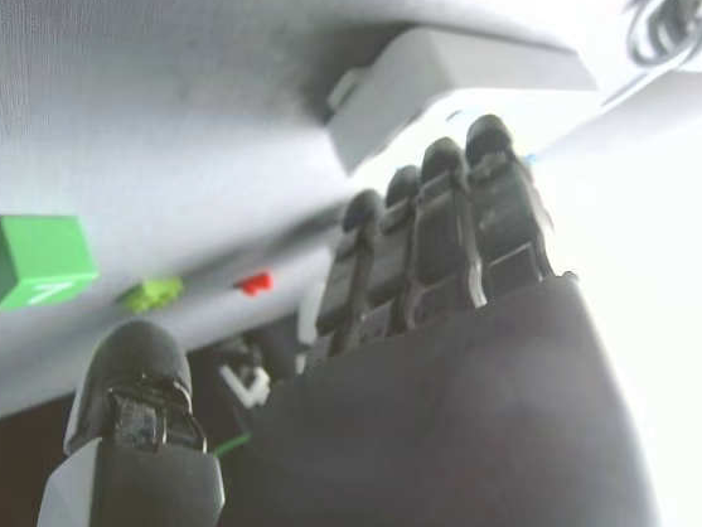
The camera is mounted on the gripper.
How far back from the lens is point <363, 66>? (Unit: centimetres) A rough figure will do. Tell me briefly. Looks like 16 cm.
What is the distance between the camera and point <213, 301>? (Unit: centimetres) A rough figure will do. Answer in a sentence. I'd say 45 cm.
How much distance separates the camera from point <103, 155>? (Unit: centimetres) A rough figure will do. Tell me briefly. Approximately 15 cm.
From where this photo was taken, how far away is point <291, 69>? (Unit: centimetres) A rough figure will do. Tell me briefly. About 15 cm.
Let me know the depth of point <324, 20>. (Unit: centimetres) A rough figure will do. Tell me briefly. 13 cm or so.
Quick one: depth of point <260, 115>? (Unit: centimetres) A rough figure will do. Answer in a sentence. It's about 17 cm away.
How far from the camera would you say point <417, 83> is? (Unit: centimetres) A rough figure will do. Tell me briefly. Estimated at 15 cm.
